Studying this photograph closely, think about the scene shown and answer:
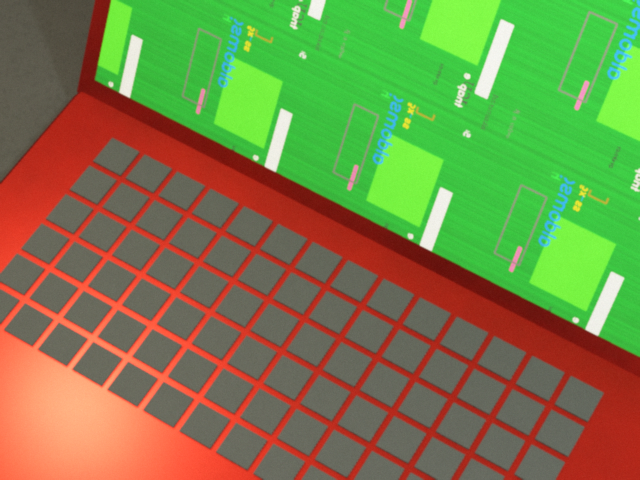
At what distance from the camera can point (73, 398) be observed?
648 mm

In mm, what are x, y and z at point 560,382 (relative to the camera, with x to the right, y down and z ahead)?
(106, 63, 651)

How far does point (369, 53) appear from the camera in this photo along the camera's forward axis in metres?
0.652

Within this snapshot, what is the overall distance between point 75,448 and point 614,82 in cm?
27.5

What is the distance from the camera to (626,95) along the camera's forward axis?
605 mm

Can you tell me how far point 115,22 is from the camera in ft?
2.324

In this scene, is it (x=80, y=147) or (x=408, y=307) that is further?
(x=80, y=147)

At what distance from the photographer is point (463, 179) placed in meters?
0.655

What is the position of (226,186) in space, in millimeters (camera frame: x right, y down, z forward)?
(-45, -25, 705)

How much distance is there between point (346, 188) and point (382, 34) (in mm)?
78

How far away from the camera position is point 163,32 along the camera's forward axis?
69.8 centimetres

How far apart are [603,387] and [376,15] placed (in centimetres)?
19.1

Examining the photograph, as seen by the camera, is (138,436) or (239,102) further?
(239,102)

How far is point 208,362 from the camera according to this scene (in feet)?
2.152

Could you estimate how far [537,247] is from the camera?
651 mm

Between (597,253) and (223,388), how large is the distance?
173mm

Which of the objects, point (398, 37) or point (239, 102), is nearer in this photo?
point (398, 37)
